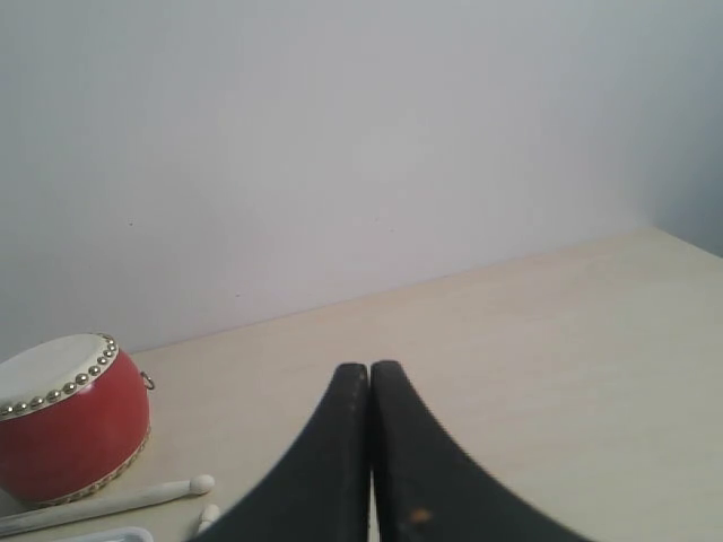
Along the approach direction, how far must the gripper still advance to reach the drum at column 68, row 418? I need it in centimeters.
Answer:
About 27.2 cm
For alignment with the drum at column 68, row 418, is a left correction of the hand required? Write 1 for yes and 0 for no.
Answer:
1
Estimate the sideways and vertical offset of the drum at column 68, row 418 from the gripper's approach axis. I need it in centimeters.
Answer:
Left by 22.9 cm / down by 20.6 cm
